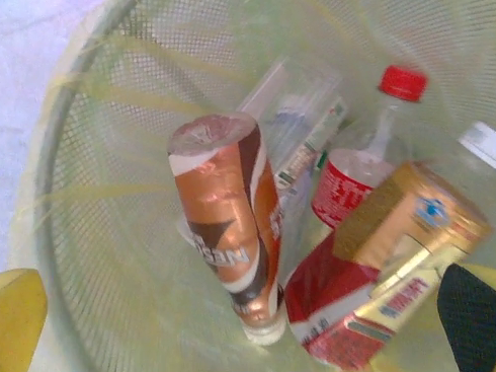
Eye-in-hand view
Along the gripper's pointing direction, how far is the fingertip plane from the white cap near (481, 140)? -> Roughly 13.7 centimetres.
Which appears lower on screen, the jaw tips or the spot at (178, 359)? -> In the photo, the spot at (178, 359) appears lower than the jaw tips.
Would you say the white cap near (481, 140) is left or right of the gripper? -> From what I can see, right.
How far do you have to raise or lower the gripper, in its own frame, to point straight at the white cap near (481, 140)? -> It's 3.0 centimetres down.
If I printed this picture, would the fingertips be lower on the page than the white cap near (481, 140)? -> Yes.
